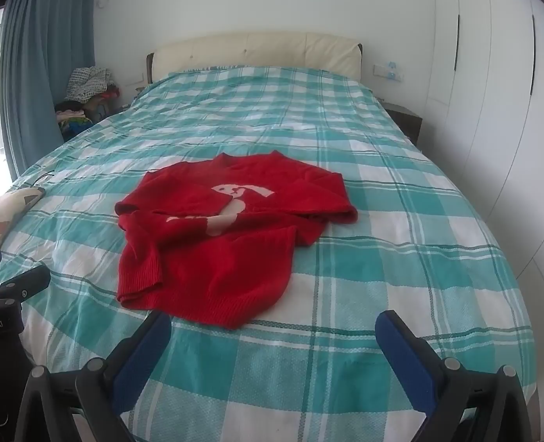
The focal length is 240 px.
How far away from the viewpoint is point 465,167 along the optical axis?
1.126 m

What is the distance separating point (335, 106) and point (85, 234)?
46.96 inches

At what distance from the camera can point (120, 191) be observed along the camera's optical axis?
1.624 feet

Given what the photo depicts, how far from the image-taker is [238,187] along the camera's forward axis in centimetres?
47.8

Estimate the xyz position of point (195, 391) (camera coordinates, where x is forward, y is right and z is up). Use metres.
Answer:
(0.191, -0.079, -0.171)

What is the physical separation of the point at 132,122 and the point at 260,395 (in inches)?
52.68

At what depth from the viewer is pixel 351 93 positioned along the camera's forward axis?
1.274 m

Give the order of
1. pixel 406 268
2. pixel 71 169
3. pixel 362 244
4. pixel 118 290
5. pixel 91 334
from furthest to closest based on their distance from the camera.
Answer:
pixel 71 169 → pixel 362 244 → pixel 406 268 → pixel 118 290 → pixel 91 334

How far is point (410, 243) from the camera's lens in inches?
14.11

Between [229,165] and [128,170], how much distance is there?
29.6 centimetres

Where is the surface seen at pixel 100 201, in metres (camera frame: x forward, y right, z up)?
(0.471, -0.411, 0.057)

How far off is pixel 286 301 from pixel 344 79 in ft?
5.263

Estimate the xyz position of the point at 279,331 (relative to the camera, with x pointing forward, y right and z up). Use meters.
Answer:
(0.246, 0.008, -0.122)

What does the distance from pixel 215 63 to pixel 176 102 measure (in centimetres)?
48.2

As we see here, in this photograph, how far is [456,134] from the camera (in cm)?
119.7

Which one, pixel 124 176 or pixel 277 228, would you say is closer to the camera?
pixel 277 228

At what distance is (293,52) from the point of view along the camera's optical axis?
1389mm

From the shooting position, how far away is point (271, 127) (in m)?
0.809

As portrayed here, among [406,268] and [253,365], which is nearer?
[253,365]

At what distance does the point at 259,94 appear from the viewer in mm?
1276

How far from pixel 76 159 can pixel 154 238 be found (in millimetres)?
788

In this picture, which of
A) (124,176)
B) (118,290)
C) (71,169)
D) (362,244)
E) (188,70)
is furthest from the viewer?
(188,70)

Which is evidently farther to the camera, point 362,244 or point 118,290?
point 362,244
